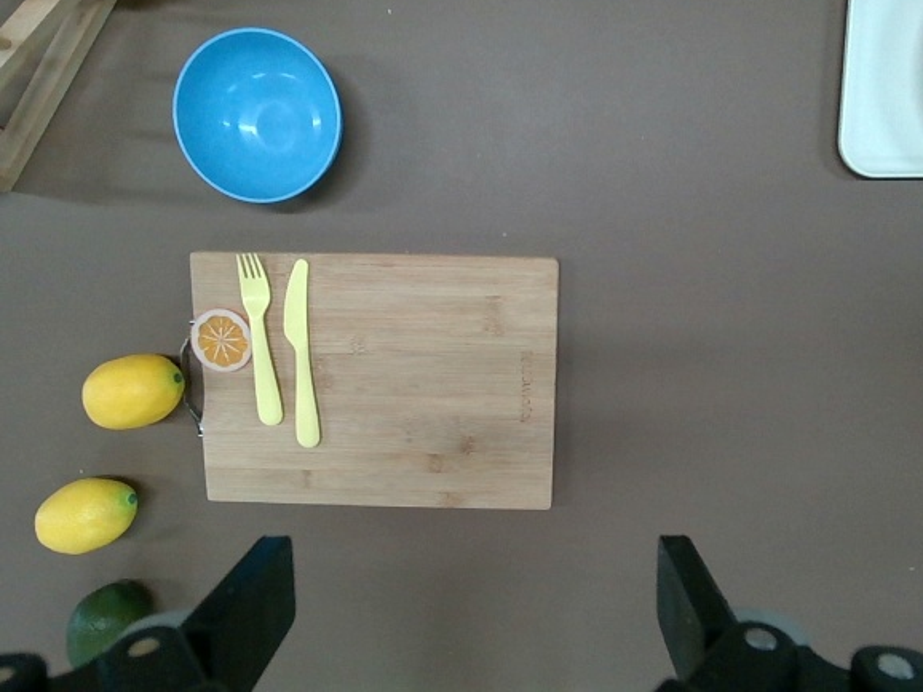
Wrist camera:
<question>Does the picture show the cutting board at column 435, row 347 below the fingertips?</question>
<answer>no</answer>
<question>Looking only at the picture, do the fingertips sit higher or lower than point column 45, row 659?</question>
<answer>higher</answer>
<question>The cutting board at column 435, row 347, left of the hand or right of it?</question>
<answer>left</answer>
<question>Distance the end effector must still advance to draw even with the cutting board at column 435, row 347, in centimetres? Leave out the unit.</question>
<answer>39.7</answer>
